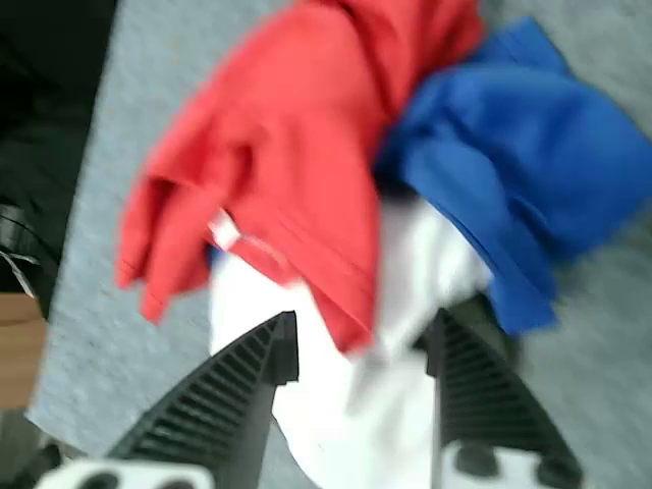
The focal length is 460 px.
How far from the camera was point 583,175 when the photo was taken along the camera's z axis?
0.231 metres

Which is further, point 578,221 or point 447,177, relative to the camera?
point 578,221

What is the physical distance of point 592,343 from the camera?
23.1 centimetres

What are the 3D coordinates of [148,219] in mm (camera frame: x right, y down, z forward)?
(-100, -15, 261)

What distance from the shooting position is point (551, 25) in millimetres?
254

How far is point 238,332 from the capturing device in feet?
0.839

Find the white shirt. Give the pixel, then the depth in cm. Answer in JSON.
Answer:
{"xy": [346, 406], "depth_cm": 21.6}

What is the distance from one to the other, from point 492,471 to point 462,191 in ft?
0.488

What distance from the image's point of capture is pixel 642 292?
8.87 inches

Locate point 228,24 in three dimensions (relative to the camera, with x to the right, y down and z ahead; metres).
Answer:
(-0.073, -0.167, 0.351)

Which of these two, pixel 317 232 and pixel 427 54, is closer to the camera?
pixel 317 232

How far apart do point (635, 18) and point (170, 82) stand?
12.36 inches

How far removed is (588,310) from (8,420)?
5.299ft

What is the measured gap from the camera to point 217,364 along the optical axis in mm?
105

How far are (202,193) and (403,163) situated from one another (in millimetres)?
111

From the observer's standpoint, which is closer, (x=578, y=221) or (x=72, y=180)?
(x=578, y=221)

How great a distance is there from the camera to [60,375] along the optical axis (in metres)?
0.387

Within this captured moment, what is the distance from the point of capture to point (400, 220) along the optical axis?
0.211m
